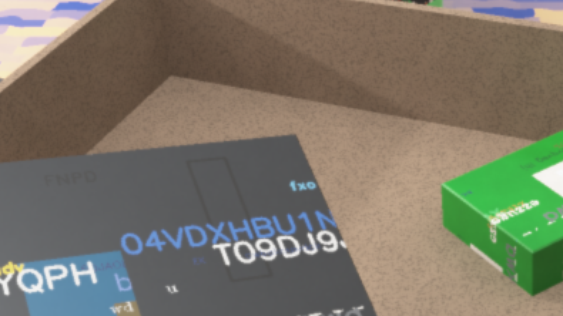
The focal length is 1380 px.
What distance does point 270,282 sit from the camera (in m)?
0.498

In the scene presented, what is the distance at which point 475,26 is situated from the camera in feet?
2.424

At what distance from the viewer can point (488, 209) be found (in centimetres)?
66.4

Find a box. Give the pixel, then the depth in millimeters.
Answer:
(555, 208), 659 millimeters

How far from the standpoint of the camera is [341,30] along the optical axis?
30.82 inches

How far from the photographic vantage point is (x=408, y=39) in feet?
2.507

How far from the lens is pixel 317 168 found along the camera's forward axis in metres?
0.760

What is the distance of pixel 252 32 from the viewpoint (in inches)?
32.04
